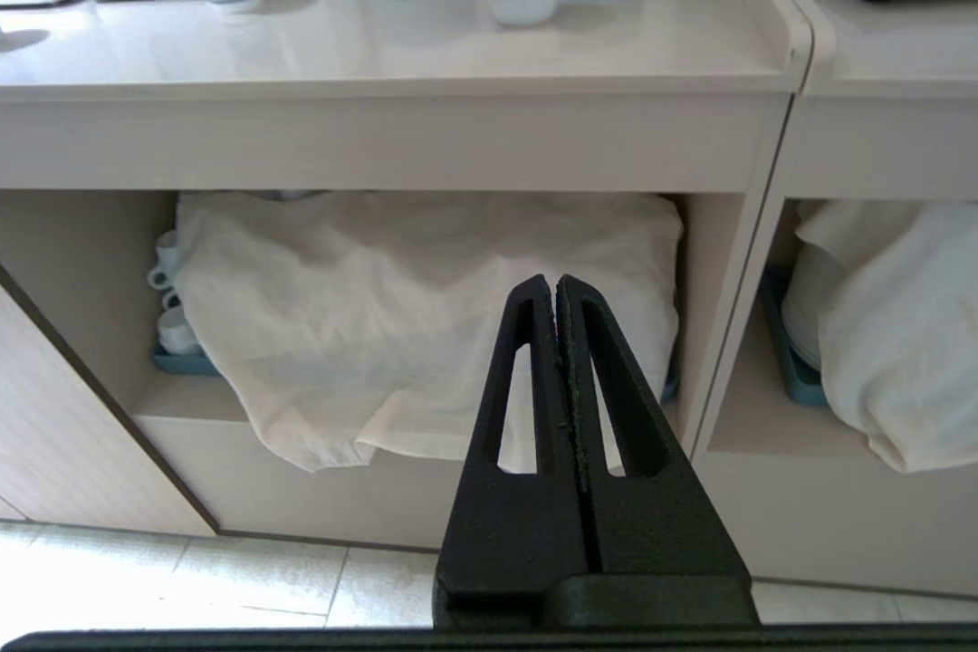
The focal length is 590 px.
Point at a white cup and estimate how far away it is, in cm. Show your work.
Pixel: (174, 331)
Endpoints: (165, 311), (185, 354)
Size in pixels = √((185 − 165)² + (354 − 311)²) = 47 px
True size ≈ 7.1 cm
Depth = focal length × true size / size in pixels = 590 × 7.1 / 47 = 89.1 cm
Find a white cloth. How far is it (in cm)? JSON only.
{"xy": [343, 286], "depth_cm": 78.2}
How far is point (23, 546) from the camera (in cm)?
116.1
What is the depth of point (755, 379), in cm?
84.0
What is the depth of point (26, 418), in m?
0.877
